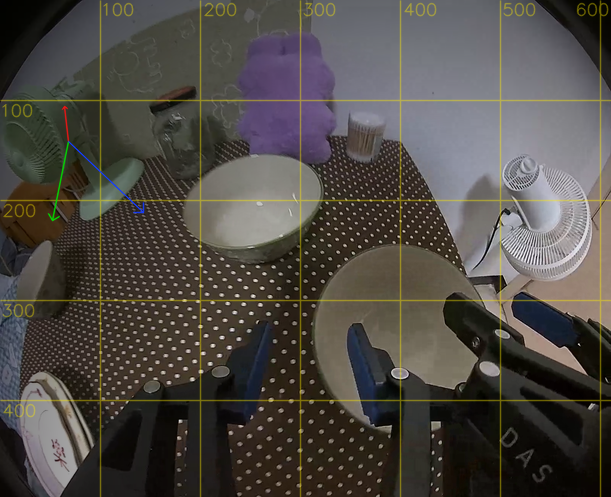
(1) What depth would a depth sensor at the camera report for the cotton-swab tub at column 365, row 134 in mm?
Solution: ~288 mm.
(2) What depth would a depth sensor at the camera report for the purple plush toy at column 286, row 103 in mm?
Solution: ~247 mm.
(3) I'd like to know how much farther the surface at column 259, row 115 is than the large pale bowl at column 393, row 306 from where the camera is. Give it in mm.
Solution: ~91 mm.
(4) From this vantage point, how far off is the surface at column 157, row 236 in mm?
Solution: ~256 mm.
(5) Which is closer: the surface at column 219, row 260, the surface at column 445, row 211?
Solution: The surface at column 219, row 260.
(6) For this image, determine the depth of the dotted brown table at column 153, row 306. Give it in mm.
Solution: ~206 mm.
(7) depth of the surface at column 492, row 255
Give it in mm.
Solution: ~772 mm.
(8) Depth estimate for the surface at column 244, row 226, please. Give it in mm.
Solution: ~228 mm.
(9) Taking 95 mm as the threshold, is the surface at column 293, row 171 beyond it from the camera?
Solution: Yes.
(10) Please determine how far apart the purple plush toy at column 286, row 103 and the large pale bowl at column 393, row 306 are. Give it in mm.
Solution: ~267 mm.
